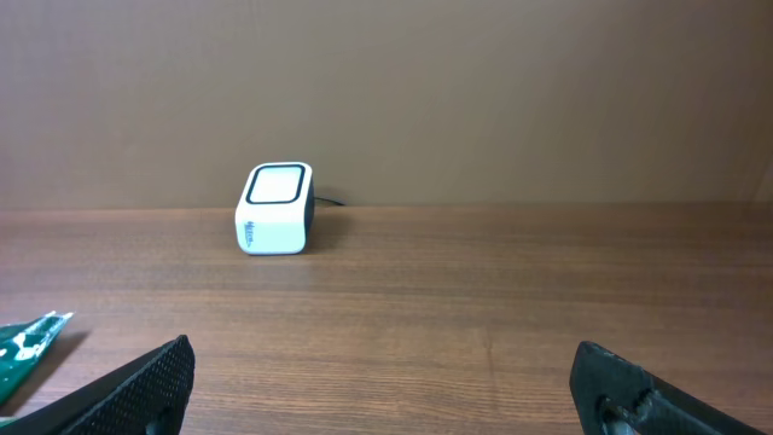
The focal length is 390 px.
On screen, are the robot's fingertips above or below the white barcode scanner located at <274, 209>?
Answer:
below
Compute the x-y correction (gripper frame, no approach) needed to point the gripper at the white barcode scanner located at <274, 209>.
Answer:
left: 13.9 cm; down: 12.6 cm
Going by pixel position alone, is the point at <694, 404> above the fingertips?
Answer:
no
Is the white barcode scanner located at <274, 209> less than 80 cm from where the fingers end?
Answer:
yes
